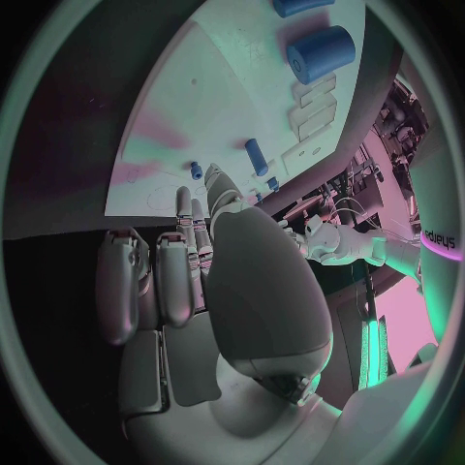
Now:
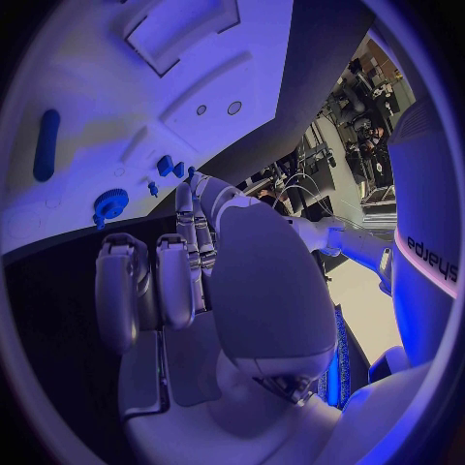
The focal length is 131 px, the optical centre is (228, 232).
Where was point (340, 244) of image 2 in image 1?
[384, 254]
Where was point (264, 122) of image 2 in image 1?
[328, 155]
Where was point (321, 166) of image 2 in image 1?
[369, 182]
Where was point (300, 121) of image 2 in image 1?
[350, 149]
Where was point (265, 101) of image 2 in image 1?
[331, 143]
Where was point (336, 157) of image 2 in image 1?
[383, 171]
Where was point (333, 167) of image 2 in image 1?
[381, 182]
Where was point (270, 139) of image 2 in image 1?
[329, 164]
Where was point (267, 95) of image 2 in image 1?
[333, 140]
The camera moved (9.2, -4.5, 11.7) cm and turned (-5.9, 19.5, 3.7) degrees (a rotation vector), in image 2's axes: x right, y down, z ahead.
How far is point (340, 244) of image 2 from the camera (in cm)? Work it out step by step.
Match in image 1: (384, 254)
Lens distortion: too large to triangulate
Depth ≈ 36.9 cm
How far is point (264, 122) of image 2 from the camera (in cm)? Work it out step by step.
Match in image 1: (328, 155)
Lens distortion: too large to triangulate
Depth ≈ 23.1 cm
